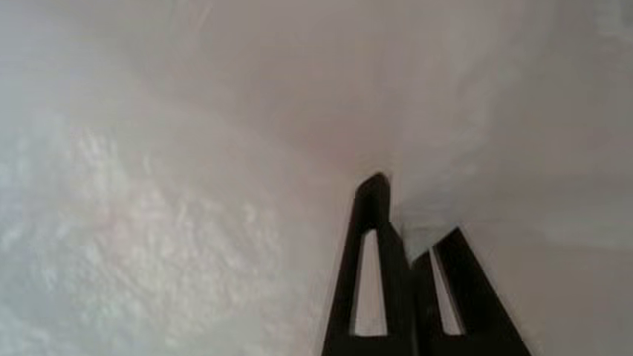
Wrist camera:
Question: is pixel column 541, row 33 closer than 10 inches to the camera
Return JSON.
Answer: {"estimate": true}

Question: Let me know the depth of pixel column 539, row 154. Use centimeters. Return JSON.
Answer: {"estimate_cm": 15.0}

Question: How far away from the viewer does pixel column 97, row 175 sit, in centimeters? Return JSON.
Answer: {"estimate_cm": 18.4}

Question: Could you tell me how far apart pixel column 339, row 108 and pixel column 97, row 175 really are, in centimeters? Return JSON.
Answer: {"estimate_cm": 9.3}

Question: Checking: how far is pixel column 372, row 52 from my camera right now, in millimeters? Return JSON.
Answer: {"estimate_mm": 157}

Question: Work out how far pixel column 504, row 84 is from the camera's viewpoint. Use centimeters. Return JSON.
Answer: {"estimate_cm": 14.9}

